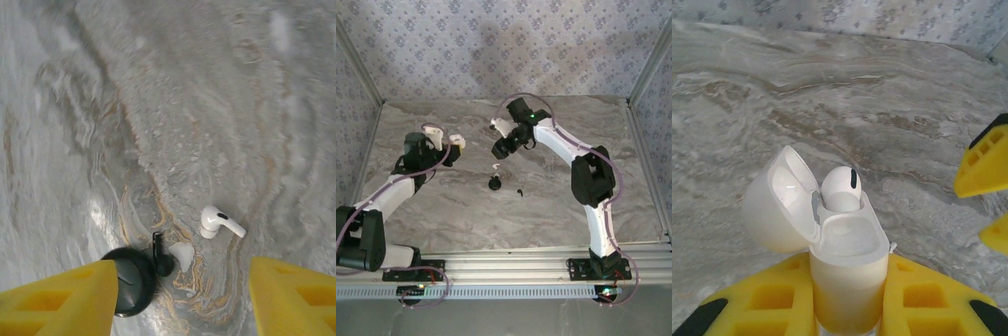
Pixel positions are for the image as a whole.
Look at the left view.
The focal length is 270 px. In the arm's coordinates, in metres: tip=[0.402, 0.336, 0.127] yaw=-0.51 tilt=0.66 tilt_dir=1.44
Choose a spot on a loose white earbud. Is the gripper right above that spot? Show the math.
Loose white earbud: at (219, 221)
Going straight down, the gripper lands at: (224, 240)
Offset right in the picture ~ -0.001 m
Offset up in the picture ~ 0.014 m
Picture right, in the arm's axes = (cos(yaw), sin(yaw)) = (cos(-0.51), sin(-0.51)) = (0.873, -0.488)
Picture up, in the arm's axes = (-sin(yaw), cos(yaw)) = (0.488, 0.873)
Move = offset right * picture right + offset up * picture up = -0.001 * (0.873, -0.488) + 0.014 * (0.488, 0.873) = (0.006, 0.013) m
Goal = tip + move = (0.402, 0.336) + (0.006, 0.013) = (0.408, 0.349) m
Length of the move = sqrt(0.006**2 + 0.013**2) = 0.014 m
Lined up (within 0.02 m)? 0.014 < 0.02, so yes
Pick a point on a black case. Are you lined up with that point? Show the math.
Black case: at (131, 281)
Going straight down, the gripper lands at: (224, 240)
Offset right in the picture ~ -0.066 m
Offset up in the picture ~ -0.028 m
Picture right, in the arm's axes = (cos(yaw), sin(yaw)) = (cos(-0.51), sin(-0.51)) = (0.873, -0.488)
Picture up, in the arm's axes = (-sin(yaw), cos(yaw)) = (0.488, 0.873)
Move = offset right * picture right + offset up * picture up = -0.066 * (0.873, -0.488) + (-0.028) * (0.488, 0.873) = (-0.071, 0.008) m
Goal = tip + move = (0.402, 0.336) + (-0.071, 0.008) = (0.331, 0.344) m
Length of the move = sqrt((-0.071)**2 + 0.008**2) = 0.071 m
Lined up (within 0.02 m)? 0.071 >= 0.02, so no
